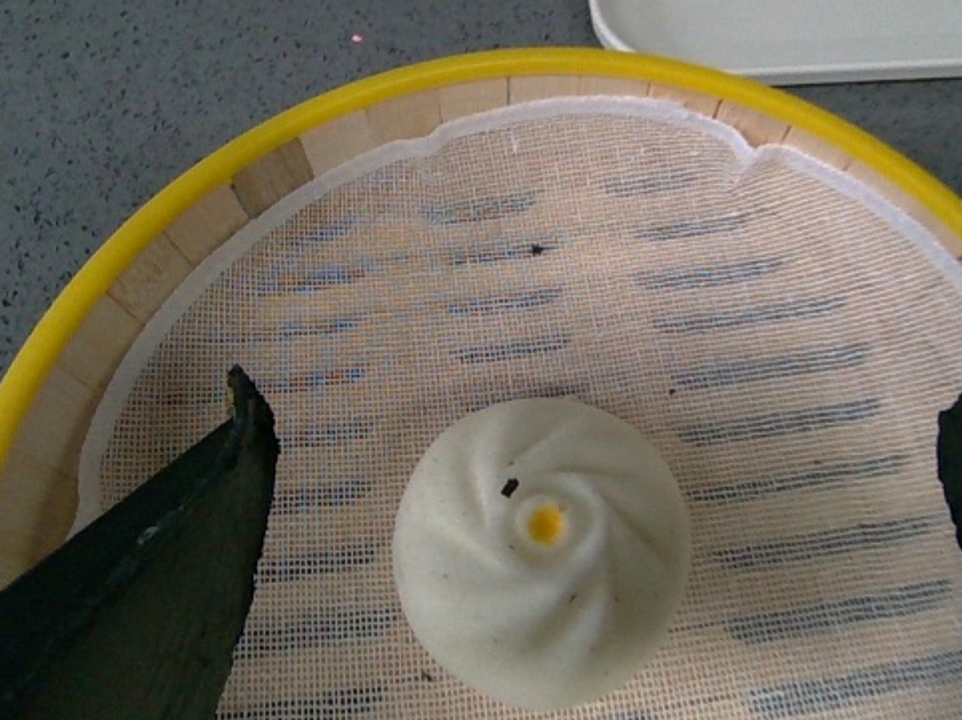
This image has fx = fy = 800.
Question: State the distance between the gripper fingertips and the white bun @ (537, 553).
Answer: 4.5 centimetres.

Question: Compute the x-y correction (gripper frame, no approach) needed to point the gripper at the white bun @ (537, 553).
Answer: Left by 0.7 centimetres, down by 4.1 centimetres.

